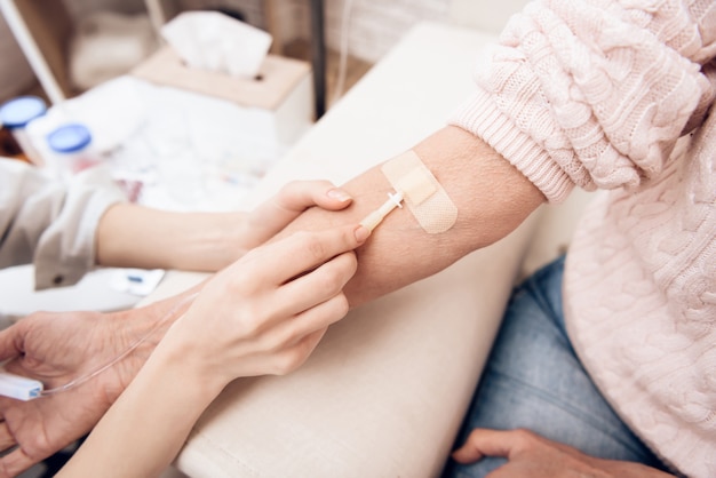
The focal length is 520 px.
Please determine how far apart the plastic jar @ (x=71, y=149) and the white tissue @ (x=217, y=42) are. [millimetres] ~237 millimetres
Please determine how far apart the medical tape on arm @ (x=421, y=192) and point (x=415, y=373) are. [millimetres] ~130 millimetres
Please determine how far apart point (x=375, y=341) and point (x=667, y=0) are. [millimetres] ~272 millimetres
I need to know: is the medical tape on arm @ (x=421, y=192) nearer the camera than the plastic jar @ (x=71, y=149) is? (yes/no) Yes
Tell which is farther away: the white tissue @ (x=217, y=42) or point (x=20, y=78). Point (x=20, y=78)
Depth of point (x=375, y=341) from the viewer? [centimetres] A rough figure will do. ~38 centimetres
